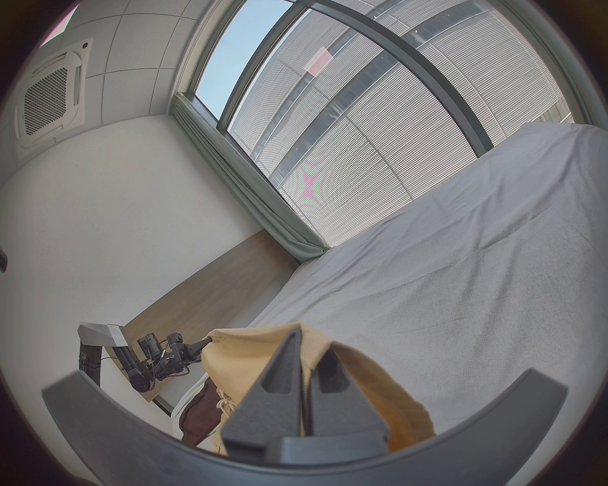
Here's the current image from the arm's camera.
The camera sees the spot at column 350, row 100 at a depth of 0.83 m.
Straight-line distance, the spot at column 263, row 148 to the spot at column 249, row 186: 0.35 m.
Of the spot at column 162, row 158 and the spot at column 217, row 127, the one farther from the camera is the spot at column 217, row 127.
